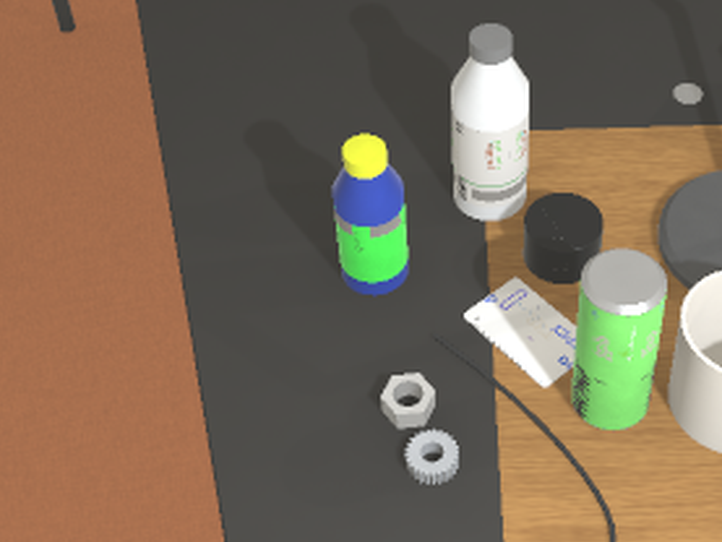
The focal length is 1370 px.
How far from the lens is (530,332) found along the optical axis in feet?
3.223

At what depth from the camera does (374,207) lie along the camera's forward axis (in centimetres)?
94.5

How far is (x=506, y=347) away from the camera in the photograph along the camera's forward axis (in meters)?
0.975

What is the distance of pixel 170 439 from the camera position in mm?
1889

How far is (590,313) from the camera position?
33.17 inches

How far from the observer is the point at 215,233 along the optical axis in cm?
106.5

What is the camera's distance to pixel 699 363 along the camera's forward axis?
33.86 inches

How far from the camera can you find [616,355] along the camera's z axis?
85.7 centimetres
